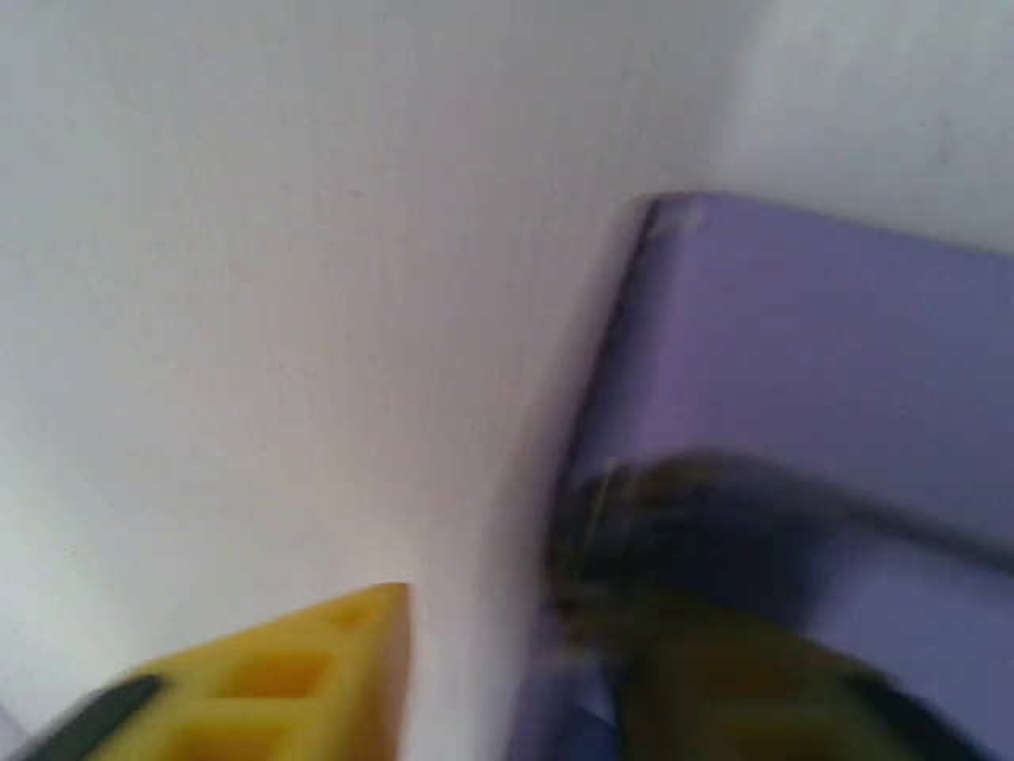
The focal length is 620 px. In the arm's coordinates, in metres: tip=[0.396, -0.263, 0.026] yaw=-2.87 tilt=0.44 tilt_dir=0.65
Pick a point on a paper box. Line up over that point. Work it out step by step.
Paper box: at (824, 365)
Where the gripper would land: (537, 565)
Gap right in the image ≈ 0.029 m
Gap up in the image ≈ 0.049 m
Image right, in the arm's axes = (cos(yaw), sin(yaw)) = (cos(-2.87), sin(-2.87)) = (-0.963, -0.268)
Image up, in the arm's axes = (-sin(yaw), cos(yaw)) = (0.268, -0.963)
Move = gap right × image right + gap up × image up = 0.029 × (-0.963, -0.268) + 0.049 × (0.268, -0.963) = (-0.015, -0.055) m
Goal = tip + move = (0.396, -0.263) + (-0.015, -0.055) = (0.381, -0.318) m
Length of the move = √((-0.015)² + (-0.055)²) = 0.057 m
Lined up already (within 0.02 m)? 0.057 ≥ 0.02, so no
